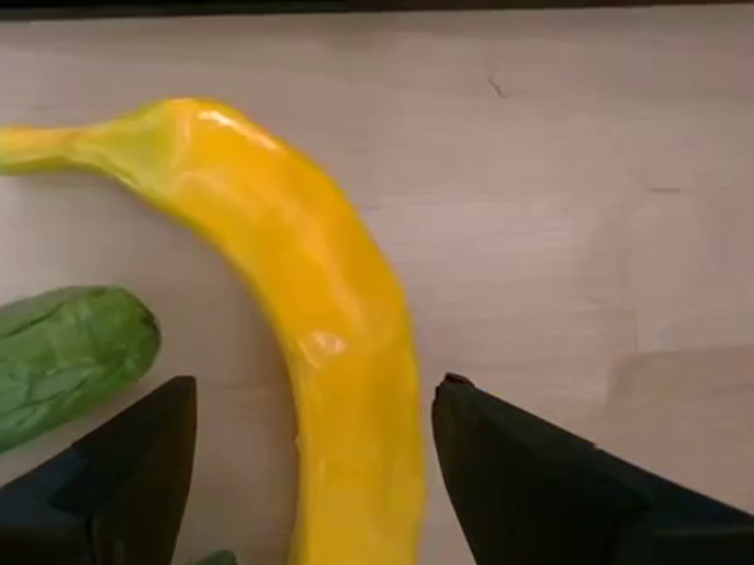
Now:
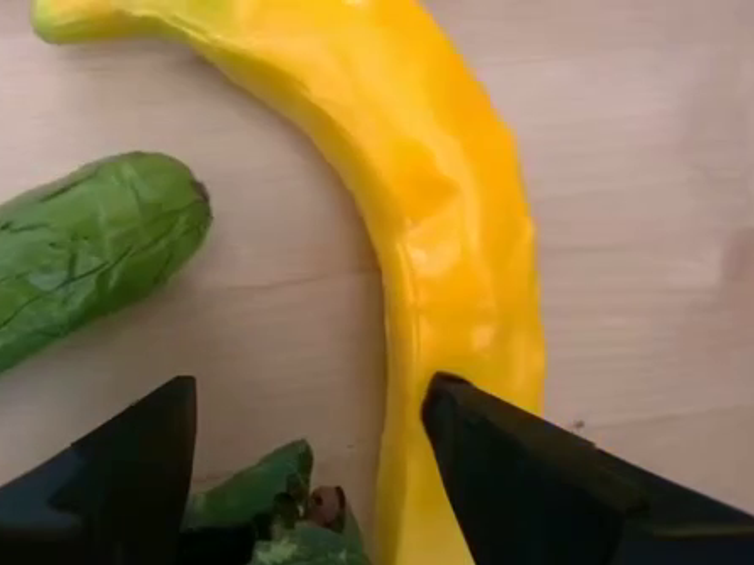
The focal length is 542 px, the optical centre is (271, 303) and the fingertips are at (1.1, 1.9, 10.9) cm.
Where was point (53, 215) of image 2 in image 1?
[13, 351]
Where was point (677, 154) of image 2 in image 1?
[573, 287]
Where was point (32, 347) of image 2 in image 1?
out of view
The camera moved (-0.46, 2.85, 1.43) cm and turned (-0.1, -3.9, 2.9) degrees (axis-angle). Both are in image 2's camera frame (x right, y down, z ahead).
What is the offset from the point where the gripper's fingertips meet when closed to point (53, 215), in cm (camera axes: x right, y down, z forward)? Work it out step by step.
Match in image 1: (13, 351)
Lens distortion: small
Without the rotation = (13, 351) rotated by (0.1, 3.9, -2.9) degrees = (60, 360)
Shift in y = 360 - 215 = 145 px
Pixels from centre = 360 - 303 = 57 px
Depth = (focal length * move down - pixels from centre * move ahead) / shift = (542 * 2.85 - 57 * 1.43) / 145 = (1544.7 - 81.51) / 145 = 1463.19 / 145 = 10.1 cm
Right of the camera = (x - centre x) * depth / focal length = (53 - 271) * 10.1 / 542 = -4.1 cm
Down from the camera = (y - centre y) * depth / focal length = (215 - 303) * 10.1 / 542 = -1.6 cm
From the fingertips = (right, down, depth) - fingertips = (-4.1, -1.6, 10.1) - (1.1, 1.9, 10.9) = (-5.2, -3.5, -0.8) cm
If I closed now, would that point be between the fingertips? no
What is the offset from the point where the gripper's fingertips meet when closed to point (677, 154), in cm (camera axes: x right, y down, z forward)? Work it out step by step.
Match in image 1: (573, 287)
Lens distortion: small
Without the rotation = (573, 287) rotated by (0.1, 3.9, -2.9) degrees = (622, 269)
Shift in y = 269 - 154 = 115 px
Pixels from centre = 269 - 303 = -34 px
Depth = (focal length * move down - pixels from centre * move ahead) / shift = (542 * 2.85 - (-34) * 1.43) / 115 = (1544.7 - (-48.62)) / 115 = 1593.32 / 115 = 13.9 cm
Right of the camera ≈ 10.6 cm
Down from the camera ≈ -3.9 cm
From the fingertips = (right, down, depth) - fingertips = (10.6, -3.9, 13.9) - (1.1, 1.9, 10.9) = (9.5, -5.8, 3.0) cm
If I closed now, would that point be between the fingertips? no
